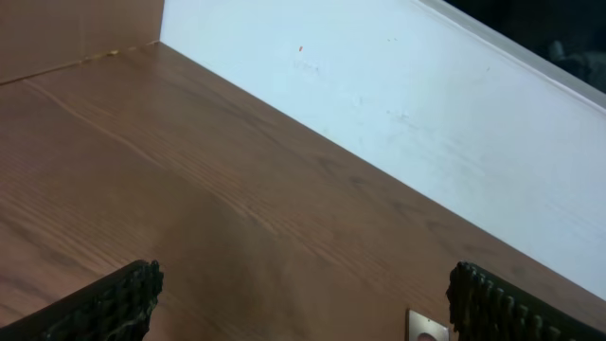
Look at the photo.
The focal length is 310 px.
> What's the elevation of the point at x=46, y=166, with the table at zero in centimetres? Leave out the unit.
0.0
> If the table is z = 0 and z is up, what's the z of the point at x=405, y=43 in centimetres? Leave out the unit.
28.3
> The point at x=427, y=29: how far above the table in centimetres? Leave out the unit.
32.3
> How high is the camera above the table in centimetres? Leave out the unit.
41.0
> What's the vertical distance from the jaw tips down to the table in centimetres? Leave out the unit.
32.8
